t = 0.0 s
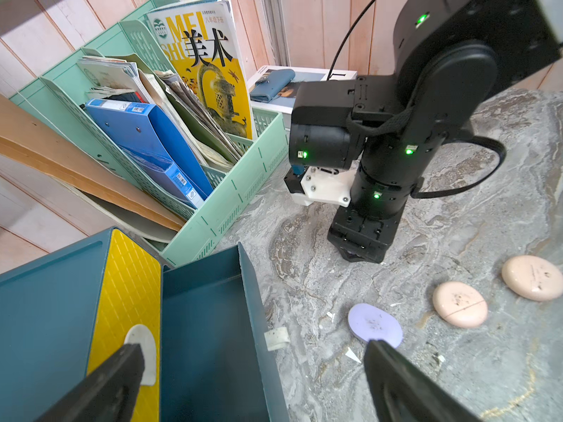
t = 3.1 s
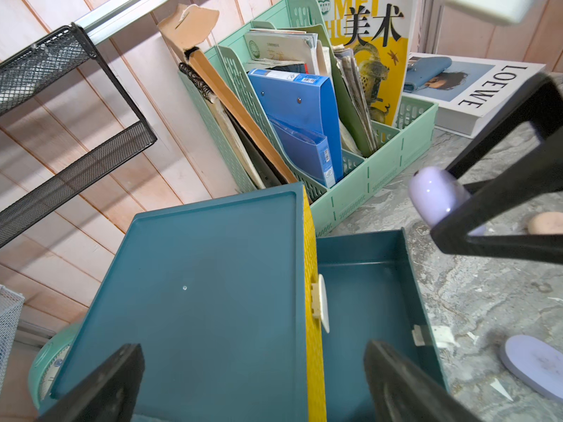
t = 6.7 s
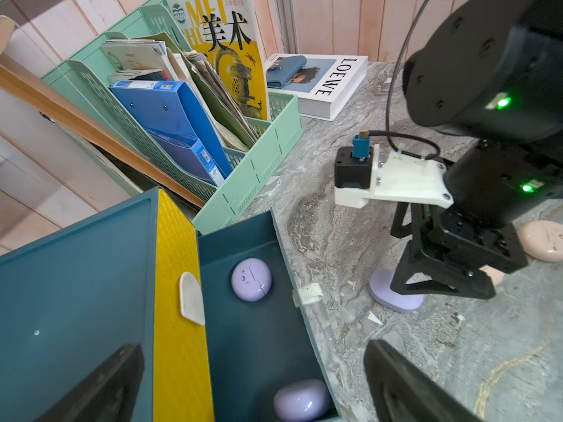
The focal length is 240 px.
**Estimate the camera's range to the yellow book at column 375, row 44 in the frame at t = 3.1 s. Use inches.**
16.9

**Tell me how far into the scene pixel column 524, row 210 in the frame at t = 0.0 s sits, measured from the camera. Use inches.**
14.1

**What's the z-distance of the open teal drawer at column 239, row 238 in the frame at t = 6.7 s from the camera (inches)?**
11.4

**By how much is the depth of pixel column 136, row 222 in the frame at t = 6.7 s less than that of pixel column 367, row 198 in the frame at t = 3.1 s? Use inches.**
10.8

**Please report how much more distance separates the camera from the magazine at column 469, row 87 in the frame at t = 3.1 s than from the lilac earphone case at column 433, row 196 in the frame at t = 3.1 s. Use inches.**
14.4

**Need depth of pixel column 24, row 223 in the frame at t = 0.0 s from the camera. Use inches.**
14.5

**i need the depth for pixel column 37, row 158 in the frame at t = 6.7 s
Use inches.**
14.1

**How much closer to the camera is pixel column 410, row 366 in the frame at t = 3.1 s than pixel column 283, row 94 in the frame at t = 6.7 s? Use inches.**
15.6

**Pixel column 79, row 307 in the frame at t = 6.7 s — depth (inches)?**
5.9

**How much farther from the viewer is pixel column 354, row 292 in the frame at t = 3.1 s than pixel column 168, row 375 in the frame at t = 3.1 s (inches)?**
5.4

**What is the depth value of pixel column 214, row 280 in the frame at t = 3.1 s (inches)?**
7.1

